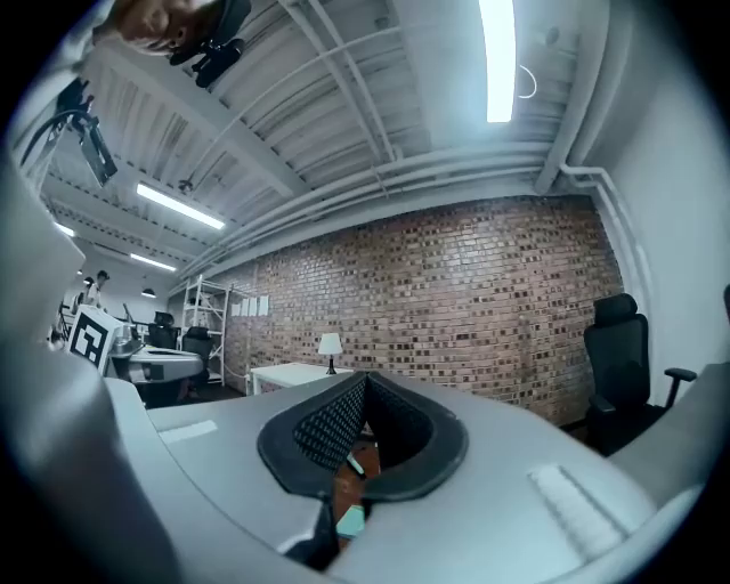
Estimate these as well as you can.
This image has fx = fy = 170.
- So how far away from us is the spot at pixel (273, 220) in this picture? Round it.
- 2.3m
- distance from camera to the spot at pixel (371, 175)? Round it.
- 1.5m
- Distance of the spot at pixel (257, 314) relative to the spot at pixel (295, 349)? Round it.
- 1.0m
